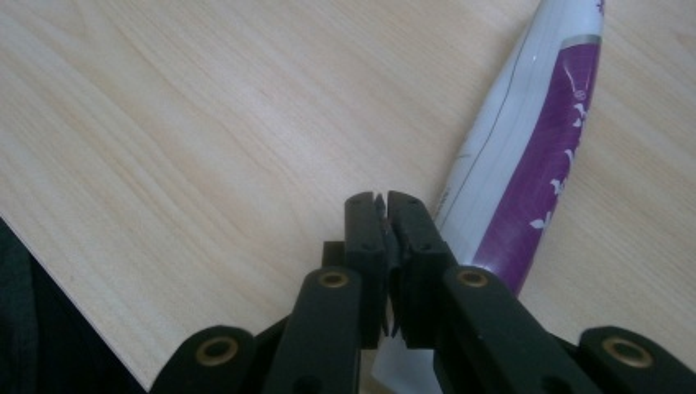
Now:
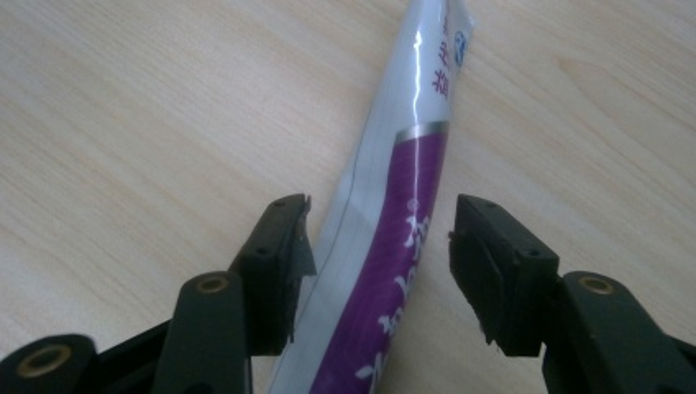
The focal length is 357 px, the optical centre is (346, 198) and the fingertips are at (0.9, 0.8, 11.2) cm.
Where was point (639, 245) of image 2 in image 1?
out of view
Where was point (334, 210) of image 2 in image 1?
[485, 114]
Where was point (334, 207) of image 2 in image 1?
[484, 112]
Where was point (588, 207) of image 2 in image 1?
out of view
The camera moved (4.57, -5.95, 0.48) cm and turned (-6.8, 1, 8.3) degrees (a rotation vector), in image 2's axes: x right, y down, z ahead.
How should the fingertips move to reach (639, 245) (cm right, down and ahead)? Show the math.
In image 1: out of view, so can't triangulate
Depth ≈ 13.8 cm
Right of the camera = (x - centre x) × depth / focal length = (639 - 346) × 13.8 / 357 = 11.3 cm
Down from the camera = (y - centre y) × depth / focal length = (245 - 198) × 13.8 / 357 = 1.8 cm
Offset = (right, down, depth) - fingertips = (11.3, 1.8, 13.8) - (0.9, 0.8, 11.2) = (10.4, 1.0, 2.6) cm
Between the fingers? no
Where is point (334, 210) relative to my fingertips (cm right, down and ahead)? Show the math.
In image 1: (485, 114)
Lens distortion: small
Corrected for the turn = (485, 114) rotated by (6.8, -1, -8.3) degrees = (466, 49)
Shift in y = 49 - 210 = -161 px
Pixels from centre = 49 - 198 = -149 px
Depth = (focal length × move down - pixels from centre × move ahead) / shift = (357 × (-5.95) - (-149) × 0.48) / (-161) = (-2124.15 - (-71.52)) / (-161) = -2052.63 / (-161) = 12.7 cm
Right of the camera = (x - centre x) × depth / focal length = (334 - 346) × 12.7 / 357 = -0.4 cm
Down from the camera = (y - centre y) × depth / focal length = (210 - 198) × 12.7 / 357 = 0.4 cm
Offset = (right, down, depth) - fingertips = (-0.4, 0.4, 12.7) - (0.9, 0.8, 11.2) = (-1.3, -0.4, 1.5) cm
Between the fingers? no
